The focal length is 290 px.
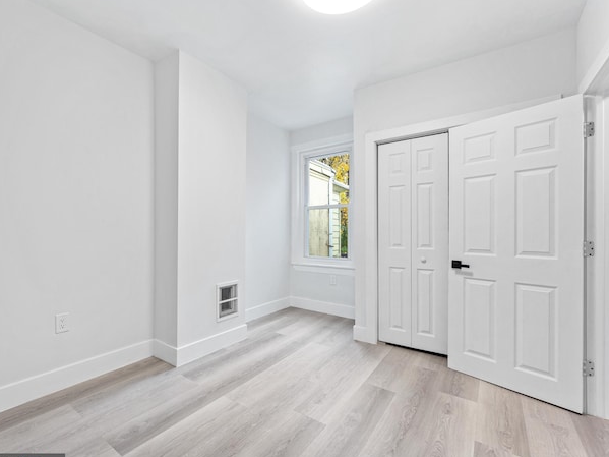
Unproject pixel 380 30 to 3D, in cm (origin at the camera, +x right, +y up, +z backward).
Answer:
(57, 148, -219)

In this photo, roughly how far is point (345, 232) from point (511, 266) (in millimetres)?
2175

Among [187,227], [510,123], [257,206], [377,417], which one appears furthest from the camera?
[257,206]

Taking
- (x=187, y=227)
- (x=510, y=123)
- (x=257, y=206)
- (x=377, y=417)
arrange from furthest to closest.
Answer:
(x=257, y=206), (x=187, y=227), (x=510, y=123), (x=377, y=417)

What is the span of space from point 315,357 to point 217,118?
2409 mm

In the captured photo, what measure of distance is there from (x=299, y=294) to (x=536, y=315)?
2826 millimetres

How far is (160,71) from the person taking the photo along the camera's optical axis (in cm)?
266

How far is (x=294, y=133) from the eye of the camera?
4340 mm

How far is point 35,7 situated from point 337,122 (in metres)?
2.95

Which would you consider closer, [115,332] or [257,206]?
[115,332]

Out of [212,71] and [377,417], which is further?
[212,71]

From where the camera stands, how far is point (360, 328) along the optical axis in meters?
2.96

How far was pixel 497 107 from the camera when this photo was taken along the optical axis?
2.30m

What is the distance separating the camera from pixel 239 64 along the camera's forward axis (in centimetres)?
271

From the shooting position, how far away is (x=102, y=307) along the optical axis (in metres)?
2.34

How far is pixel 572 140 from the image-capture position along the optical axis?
6.06ft

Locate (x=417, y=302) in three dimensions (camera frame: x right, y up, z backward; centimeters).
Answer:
(107, -70, -270)

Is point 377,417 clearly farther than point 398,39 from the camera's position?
No

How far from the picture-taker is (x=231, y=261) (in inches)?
116

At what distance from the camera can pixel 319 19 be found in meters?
2.11

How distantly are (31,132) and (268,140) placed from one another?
97.3 inches

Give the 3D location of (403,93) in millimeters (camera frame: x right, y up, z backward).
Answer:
(946, 1289, -2781)

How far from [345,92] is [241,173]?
4.66 ft
